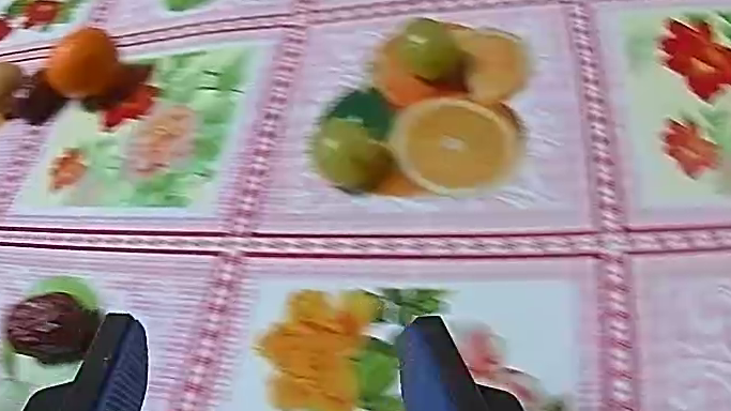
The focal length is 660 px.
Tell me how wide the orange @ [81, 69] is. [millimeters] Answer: ~35 millimetres
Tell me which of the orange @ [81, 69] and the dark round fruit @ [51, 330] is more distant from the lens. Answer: The orange
